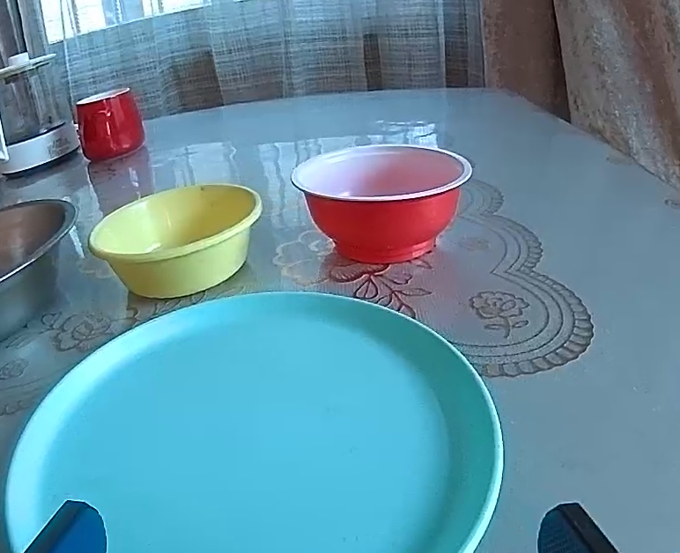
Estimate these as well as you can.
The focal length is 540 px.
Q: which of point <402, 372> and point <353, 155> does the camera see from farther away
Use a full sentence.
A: Between point <402, 372> and point <353, 155>, the more distant from the lens is point <353, 155>.
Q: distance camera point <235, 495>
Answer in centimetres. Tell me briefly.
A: In camera coordinates, point <235, 495> has a depth of 18.9 cm.
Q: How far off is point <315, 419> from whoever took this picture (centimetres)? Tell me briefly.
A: The photo places point <315, 419> at a depth of 22.3 cm.
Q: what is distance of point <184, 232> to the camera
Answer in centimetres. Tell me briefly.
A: The scene depth at point <184, 232> is 38.9 cm.
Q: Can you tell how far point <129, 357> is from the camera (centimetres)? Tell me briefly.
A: The distance between the lens and point <129, 357> is 26.4 cm.
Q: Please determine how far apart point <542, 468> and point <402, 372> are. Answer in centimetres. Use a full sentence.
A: The segment joining point <542, 468> and point <402, 372> has a length of 8.0 cm.
